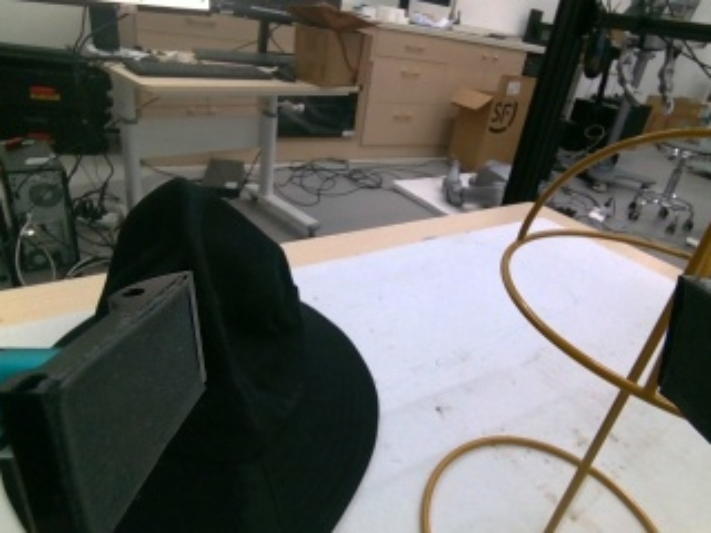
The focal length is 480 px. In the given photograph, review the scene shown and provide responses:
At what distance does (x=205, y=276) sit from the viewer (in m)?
0.268

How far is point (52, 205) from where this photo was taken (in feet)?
5.120

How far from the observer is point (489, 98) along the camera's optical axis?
2991 mm

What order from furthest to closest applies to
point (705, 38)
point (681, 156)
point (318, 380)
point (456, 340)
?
point (681, 156)
point (705, 38)
point (456, 340)
point (318, 380)

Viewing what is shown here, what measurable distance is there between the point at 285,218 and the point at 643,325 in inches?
69.17

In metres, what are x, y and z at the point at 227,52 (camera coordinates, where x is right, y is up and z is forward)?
(-0.498, 0.841, 1.915)

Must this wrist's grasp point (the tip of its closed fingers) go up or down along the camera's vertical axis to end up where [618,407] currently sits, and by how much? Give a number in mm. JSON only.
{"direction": "down", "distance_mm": 65}

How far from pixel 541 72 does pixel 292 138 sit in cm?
175.8

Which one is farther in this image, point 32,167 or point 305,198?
point 305,198

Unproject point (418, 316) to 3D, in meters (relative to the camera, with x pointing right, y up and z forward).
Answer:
(0.067, -0.052, 0.504)

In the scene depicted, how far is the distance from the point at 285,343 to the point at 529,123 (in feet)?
4.733

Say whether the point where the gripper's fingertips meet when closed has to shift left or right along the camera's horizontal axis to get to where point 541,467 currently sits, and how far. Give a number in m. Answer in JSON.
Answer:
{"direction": "right", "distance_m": 0.121}

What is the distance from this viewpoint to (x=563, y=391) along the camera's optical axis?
0.426m

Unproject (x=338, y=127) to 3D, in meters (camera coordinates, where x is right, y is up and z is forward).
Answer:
(-0.101, 0.874, 3.047)

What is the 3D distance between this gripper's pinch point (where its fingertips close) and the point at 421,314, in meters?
0.401

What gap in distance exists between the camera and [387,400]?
391 millimetres

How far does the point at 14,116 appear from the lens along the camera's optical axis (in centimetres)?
243.7

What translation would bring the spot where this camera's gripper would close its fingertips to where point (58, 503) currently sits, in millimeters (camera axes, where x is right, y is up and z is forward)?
(-50, -19, -56)

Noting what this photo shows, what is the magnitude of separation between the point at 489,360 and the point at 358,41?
1.544 m

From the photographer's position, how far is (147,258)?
318 mm

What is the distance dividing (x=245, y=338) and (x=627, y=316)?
47.0 centimetres

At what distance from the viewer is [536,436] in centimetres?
37.6

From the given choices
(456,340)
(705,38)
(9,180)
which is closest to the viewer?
(456,340)

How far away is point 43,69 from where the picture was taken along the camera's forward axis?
236.8cm

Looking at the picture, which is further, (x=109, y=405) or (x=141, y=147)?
(x=141, y=147)

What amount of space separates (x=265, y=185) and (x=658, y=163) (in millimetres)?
3669

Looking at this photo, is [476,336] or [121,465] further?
[476,336]
